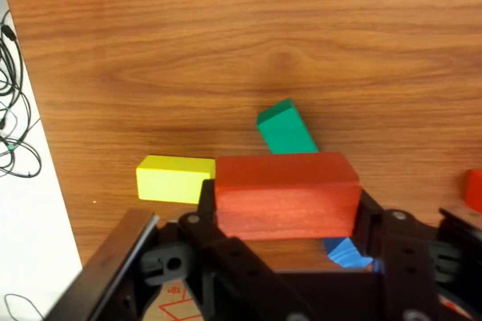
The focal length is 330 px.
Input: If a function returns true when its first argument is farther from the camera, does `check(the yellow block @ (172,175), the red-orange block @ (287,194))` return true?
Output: yes
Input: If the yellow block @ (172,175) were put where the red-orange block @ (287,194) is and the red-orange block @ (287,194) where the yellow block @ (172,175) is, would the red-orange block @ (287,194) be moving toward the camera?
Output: no
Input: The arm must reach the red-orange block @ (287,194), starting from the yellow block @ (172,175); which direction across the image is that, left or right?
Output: right
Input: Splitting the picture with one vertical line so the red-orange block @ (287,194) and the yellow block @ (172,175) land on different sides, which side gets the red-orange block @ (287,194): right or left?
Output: right
